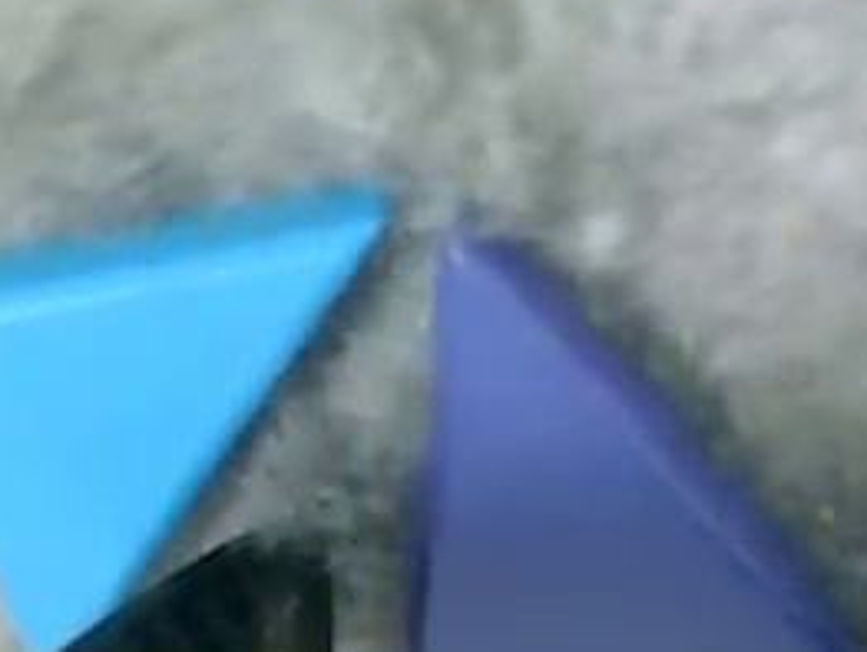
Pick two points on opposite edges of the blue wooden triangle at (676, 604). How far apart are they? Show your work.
Real size: about 3.2 cm
Edges: (423, 582), (841, 619)
Size in the image = sqrt((841 - 423)^2 + (619 - 582)^2) = 420 px
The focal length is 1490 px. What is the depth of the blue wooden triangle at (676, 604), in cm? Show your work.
Distance from the camera = focal length * real size / size in the image = 1490 * 3.2 / 420 = 11.4 cm
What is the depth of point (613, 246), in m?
0.104
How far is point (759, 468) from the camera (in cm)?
11.2
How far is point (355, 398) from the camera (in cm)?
11.0
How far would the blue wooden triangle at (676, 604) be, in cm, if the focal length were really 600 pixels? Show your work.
Distance from the camera = focal length * real size / size in the image = 600 * 3.2 / 420 = 4.6 cm
